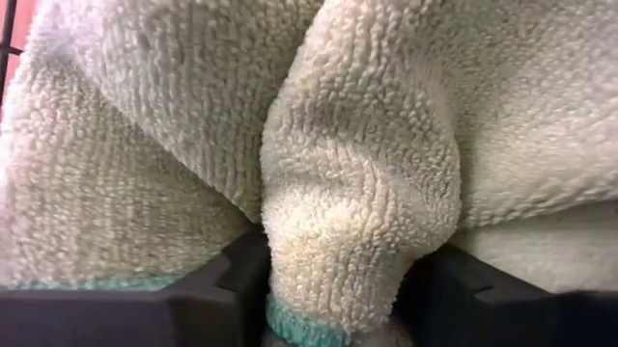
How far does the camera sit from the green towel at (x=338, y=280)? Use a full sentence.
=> From the viewpoint of this photo, the green towel at (x=338, y=280) is 6.4 centimetres away.
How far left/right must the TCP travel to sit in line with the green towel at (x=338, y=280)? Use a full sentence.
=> Measured left/right from the fingertips, the green towel at (x=338, y=280) sits 0.4 centimetres left.
